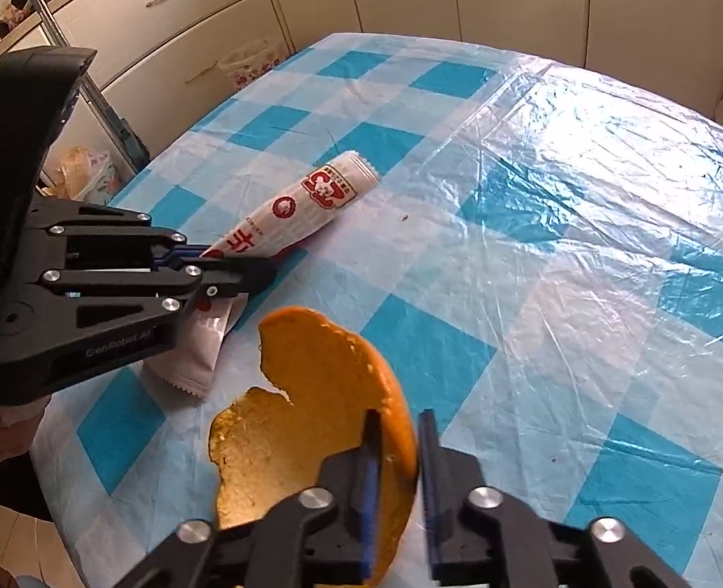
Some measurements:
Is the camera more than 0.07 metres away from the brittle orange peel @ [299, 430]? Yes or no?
yes
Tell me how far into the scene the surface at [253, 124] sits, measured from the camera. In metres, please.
Looking through the camera, the surface at [253, 124] is about 0.314 metres away.
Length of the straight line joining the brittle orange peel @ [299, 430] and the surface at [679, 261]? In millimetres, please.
The straight-line distance between the brittle orange peel @ [299, 430] and the surface at [679, 261] is 190 millimetres.
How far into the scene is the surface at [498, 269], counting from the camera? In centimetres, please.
The distance from the camera to the surface at [498, 269] is 17.2 centimetres.
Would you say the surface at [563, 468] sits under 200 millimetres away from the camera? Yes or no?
yes
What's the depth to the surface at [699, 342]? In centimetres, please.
The surface at [699, 342] appears at a camera distance of 12.3 centimetres.
